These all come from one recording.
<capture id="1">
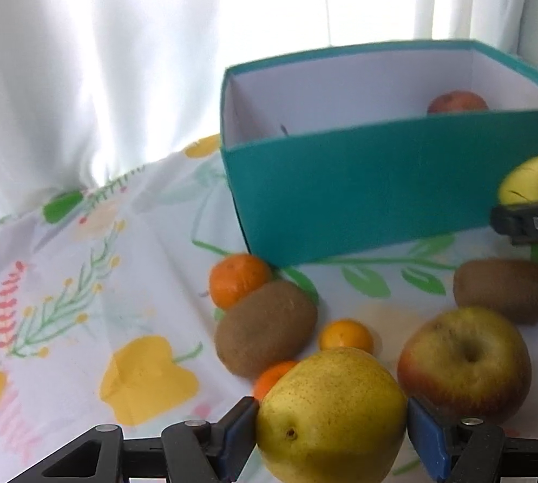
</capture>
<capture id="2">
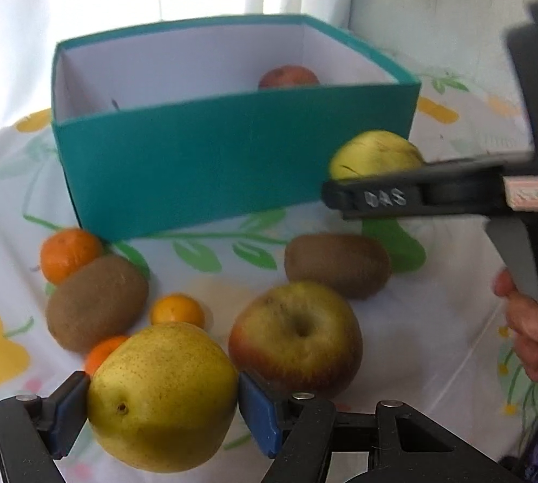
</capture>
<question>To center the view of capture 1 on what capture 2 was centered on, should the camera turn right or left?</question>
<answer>right</answer>
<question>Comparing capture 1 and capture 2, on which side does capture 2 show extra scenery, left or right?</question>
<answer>right</answer>
